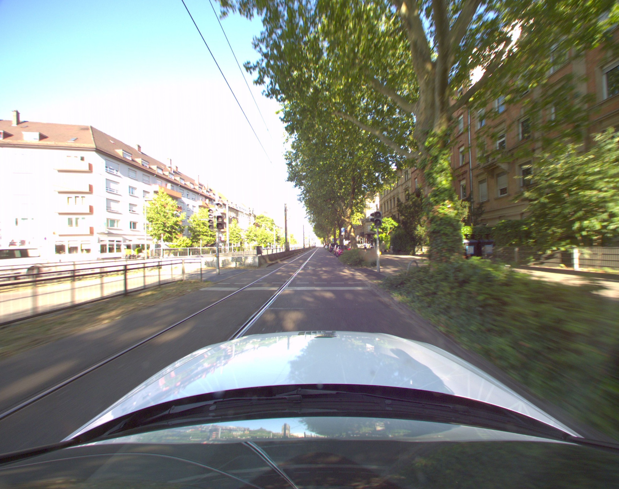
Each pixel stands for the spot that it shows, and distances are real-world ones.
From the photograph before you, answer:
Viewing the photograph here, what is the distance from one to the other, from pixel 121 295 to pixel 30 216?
4106 cm

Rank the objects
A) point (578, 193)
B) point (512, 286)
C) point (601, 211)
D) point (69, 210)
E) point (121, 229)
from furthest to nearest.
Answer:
point (121, 229) > point (69, 210) > point (578, 193) > point (601, 211) > point (512, 286)

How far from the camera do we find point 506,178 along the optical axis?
63.1 feet

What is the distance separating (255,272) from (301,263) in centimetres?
717

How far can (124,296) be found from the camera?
5.96 metres

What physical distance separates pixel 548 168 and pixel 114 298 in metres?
15.9

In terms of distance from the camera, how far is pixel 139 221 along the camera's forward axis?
39775 mm

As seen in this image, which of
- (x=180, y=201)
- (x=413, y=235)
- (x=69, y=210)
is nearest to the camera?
(x=413, y=235)

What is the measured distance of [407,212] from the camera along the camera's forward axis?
877 inches

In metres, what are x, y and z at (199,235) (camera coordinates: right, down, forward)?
(-21.05, -1.40, 42.66)

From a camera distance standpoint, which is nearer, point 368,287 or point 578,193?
point 368,287

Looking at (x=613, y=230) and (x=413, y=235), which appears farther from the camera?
(x=413, y=235)

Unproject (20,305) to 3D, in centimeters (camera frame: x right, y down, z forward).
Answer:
(-649, 137, 513)

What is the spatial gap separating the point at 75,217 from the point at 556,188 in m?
47.9

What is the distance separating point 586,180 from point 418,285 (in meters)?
8.07

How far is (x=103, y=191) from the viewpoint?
33428mm

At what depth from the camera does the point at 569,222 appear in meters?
8.60

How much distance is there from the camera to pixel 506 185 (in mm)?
19276

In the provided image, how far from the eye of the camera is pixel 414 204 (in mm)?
21069

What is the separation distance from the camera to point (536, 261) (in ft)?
37.6

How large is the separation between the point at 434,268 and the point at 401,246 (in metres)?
21.0

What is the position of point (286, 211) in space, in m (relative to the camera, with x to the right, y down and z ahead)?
(-3.70, -4.17, 31.06)

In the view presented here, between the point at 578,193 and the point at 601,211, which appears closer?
the point at 601,211
